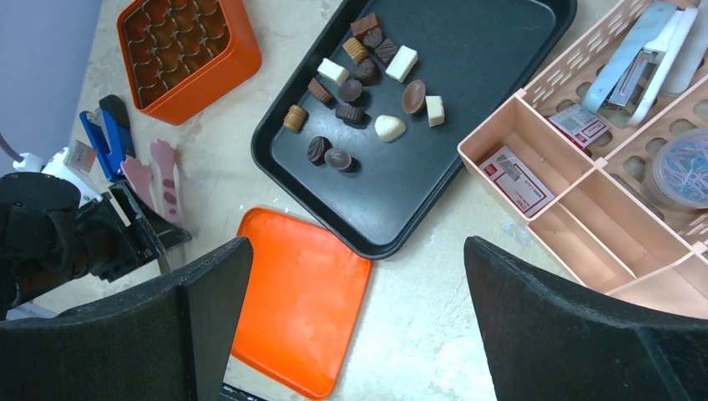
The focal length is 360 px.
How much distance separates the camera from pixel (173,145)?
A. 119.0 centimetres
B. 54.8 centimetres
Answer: B
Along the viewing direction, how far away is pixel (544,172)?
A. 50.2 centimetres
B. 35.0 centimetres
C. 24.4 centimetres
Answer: B
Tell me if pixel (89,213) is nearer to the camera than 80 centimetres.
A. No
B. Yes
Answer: B
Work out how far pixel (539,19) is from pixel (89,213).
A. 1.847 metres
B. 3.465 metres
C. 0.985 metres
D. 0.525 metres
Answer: D
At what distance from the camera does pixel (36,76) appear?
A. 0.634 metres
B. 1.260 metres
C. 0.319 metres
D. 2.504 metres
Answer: A
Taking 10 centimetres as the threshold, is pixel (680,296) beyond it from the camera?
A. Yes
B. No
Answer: A
